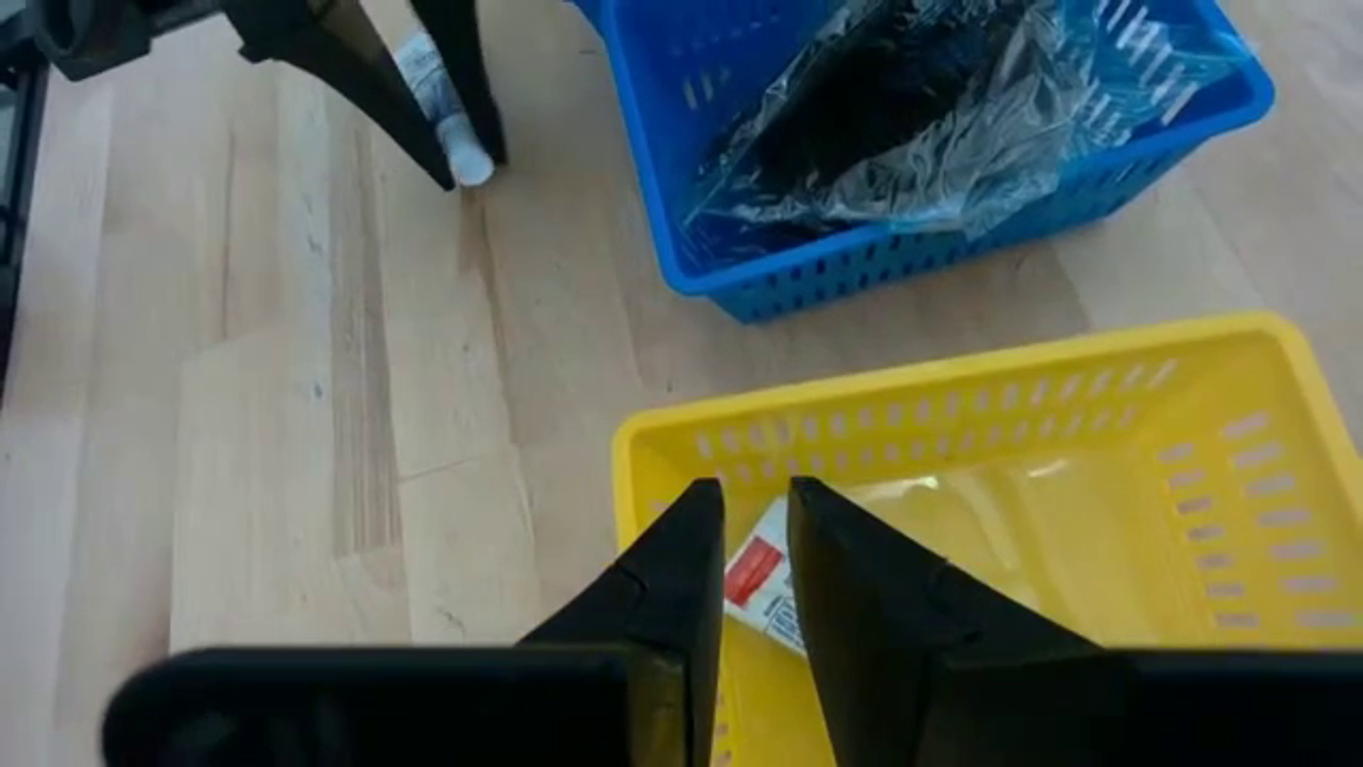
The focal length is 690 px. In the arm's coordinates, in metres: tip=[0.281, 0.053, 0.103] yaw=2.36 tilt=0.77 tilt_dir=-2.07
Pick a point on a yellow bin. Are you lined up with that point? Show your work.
Yellow bin: at (1119, 467)
Spot straight below the gripper: (811, 573)
Offset right in the picture ≈ 0.086 m
Offset up in the picture ≈ 0.027 m
Picture right, in the arm's axes = (cos(yaw), sin(yaw)) = (cos(2.36), sin(2.36)) = (-0.710, 0.704)
Picture up, in the arm's axes = (-sin(yaw), cos(yaw)) = (-0.704, -0.710)
Move = offset right × picture right + offset up × picture up = 0.086 × (-0.710, 0.704) + 0.027 × (-0.704, -0.710) = (-0.080, 0.041) m
Target = tip + move = (0.281, 0.053) + (-0.080, 0.041) = (0.201, 0.094) m
Distance to move = √((-0.080)² + 0.041²) = 0.090 m
Lined up (within 0.02 m)? 0.090 ≥ 0.02, so no
